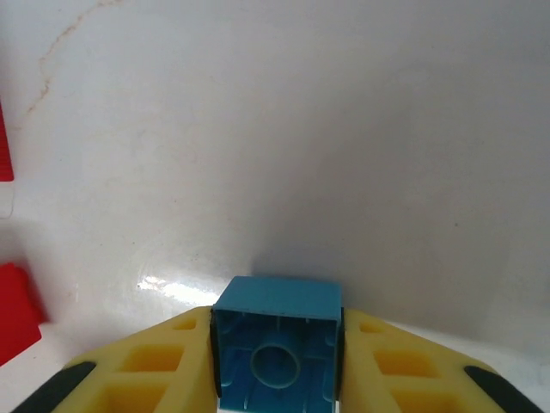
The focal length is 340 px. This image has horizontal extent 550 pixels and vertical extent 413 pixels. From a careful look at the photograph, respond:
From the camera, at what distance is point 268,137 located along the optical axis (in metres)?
0.096

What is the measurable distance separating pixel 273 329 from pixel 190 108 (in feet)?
0.218

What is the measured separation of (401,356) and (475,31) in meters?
0.077

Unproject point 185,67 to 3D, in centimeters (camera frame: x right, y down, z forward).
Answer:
(-2.6, -4.0, 9.7)

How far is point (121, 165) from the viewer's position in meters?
0.109

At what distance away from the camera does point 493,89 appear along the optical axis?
0.268 feet

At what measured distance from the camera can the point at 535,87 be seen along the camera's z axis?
8.0 cm

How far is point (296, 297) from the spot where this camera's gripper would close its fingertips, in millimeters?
11

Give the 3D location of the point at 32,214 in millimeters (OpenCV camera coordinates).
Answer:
(-88, 3, 122)

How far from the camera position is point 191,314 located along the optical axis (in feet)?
0.279

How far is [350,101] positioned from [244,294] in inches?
2.32

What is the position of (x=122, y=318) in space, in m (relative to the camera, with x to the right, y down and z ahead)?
(-0.055, 0.041, 0.123)

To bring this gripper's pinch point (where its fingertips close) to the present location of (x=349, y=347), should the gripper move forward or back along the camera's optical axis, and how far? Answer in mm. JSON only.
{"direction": "back", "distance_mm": 23}

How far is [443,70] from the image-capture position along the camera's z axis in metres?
0.083

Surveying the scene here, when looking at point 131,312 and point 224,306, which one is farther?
point 131,312

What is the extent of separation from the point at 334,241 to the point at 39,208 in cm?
10.5

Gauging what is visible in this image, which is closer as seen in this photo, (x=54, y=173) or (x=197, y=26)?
(x=197, y=26)

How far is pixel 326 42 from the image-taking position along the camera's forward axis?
8.8 cm

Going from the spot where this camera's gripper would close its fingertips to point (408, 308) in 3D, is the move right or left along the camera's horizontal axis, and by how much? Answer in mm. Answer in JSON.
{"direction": "right", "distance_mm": 38}

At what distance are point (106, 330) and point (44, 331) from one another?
0.029 m

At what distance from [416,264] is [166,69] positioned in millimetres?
92

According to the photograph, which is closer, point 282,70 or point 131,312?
point 282,70

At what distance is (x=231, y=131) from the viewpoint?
9.8 cm

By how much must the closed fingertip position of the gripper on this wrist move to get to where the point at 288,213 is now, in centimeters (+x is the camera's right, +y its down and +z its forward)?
(0.3, -3.1, 0.6)

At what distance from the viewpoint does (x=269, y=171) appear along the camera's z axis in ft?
0.324
